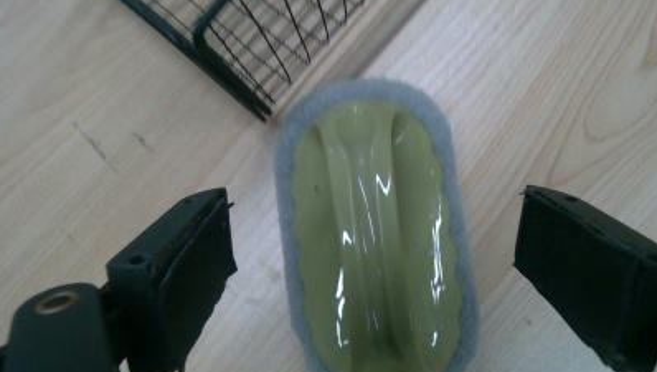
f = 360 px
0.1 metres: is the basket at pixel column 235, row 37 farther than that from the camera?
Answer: yep
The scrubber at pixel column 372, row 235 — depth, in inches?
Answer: 5.1 inches
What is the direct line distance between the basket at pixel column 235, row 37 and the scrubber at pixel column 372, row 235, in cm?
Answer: 13.4 centimetres
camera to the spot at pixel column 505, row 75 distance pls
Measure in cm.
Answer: 17.2 centimetres
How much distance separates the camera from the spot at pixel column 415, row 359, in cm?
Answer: 13.1 centimetres
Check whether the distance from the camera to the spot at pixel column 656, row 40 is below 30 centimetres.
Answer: yep
